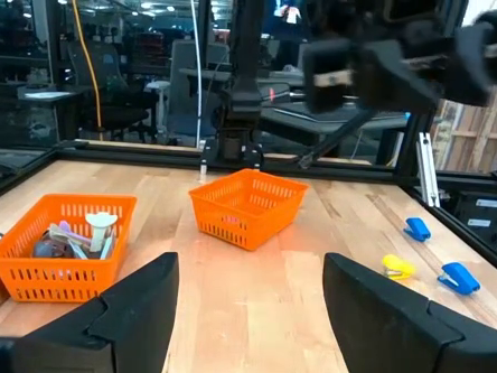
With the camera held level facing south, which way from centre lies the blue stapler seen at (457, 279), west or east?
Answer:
west
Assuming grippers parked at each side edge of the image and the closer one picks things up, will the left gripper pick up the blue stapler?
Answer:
no
